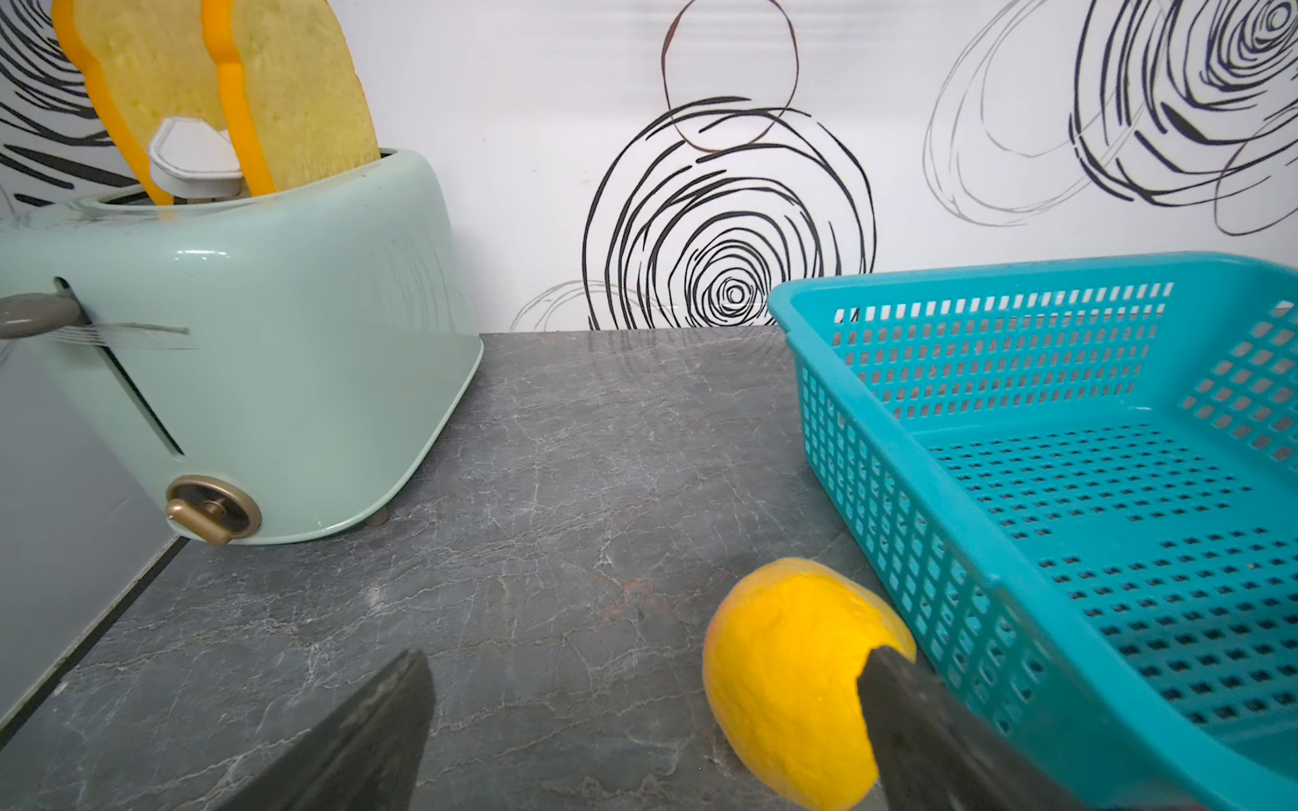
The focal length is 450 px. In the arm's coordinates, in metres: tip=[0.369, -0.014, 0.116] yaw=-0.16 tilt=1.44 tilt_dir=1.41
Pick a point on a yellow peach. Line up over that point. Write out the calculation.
Yellow peach: pixel (785, 674)
Spot straight below the gripper: below the image
Offset right in the image ≈ 0.044 m
Offset up in the image ≈ 0.022 m
Image right, in the arm's axes = (cos(yaw), sin(yaw)) = (cos(-0.16), sin(-0.16)) = (0.987, -0.159)
Image up, in the arm's axes = (-sin(yaw), cos(yaw)) = (0.159, 0.987)
Move = offset right × image right + offset up × image up = 0.044 × (0.987, -0.159) + 0.022 × (0.159, 0.987) = (0.047, 0.015) m
Goal = tip + move = (0.369, -0.014) + (0.047, 0.015) = (0.416, 0.001) m
Distance to move = √(0.047² + 0.015²) = 0.049 m
Already lined up (within 0.02 m)? 0.049 ≥ 0.02, so no
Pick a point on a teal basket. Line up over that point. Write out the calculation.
Teal basket: pixel (985, 278)
Spot straight below the gripper: below the image
Offset right in the image ≈ 0.221 m
Offset up in the image ≈ 0.235 m
Image right, in the arm's axes = (cos(yaw), sin(yaw)) = (cos(-0.16), sin(-0.16)) = (0.987, -0.159)
Image up, in the arm's axes = (-sin(yaw), cos(yaw)) = (0.159, 0.987)
Move = offset right × image right + offset up × image up = 0.221 × (0.987, -0.159) + 0.235 × (0.159, 0.987) = (0.255, 0.197) m
Goal = tip + move = (0.369, -0.014) + (0.255, 0.197) = (0.624, 0.183) m
Distance to move = √(0.255² + 0.197²) = 0.322 m
Already lined up (within 0.02 m)? 0.322 ≥ 0.02, so no
